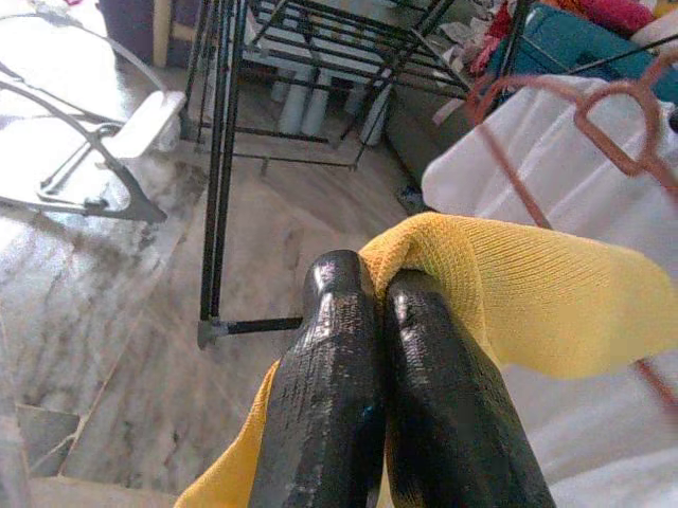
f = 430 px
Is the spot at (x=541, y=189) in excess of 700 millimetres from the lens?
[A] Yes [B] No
B
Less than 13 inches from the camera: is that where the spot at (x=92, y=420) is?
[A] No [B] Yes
A
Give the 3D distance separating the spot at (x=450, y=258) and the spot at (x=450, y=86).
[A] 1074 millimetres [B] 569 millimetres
A
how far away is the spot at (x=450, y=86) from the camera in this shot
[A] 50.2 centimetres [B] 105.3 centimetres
B
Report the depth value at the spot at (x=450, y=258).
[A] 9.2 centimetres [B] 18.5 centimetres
A
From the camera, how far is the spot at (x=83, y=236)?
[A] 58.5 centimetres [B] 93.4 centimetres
B
